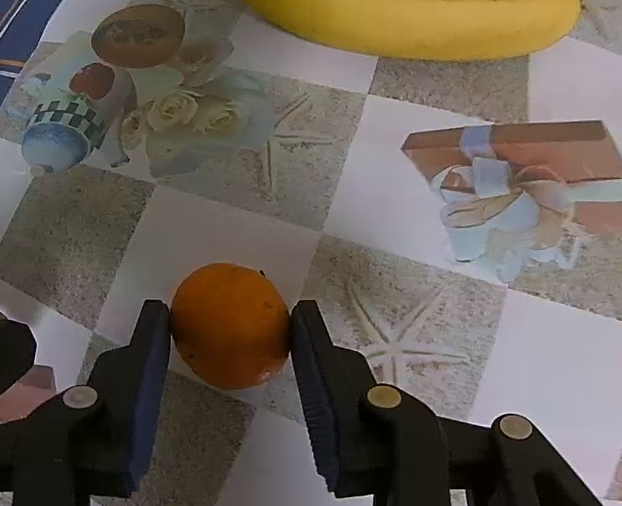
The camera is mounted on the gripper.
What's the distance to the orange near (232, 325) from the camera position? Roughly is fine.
11 cm.
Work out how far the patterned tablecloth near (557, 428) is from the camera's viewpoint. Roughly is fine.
13 cm.
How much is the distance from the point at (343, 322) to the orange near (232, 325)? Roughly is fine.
4 cm.
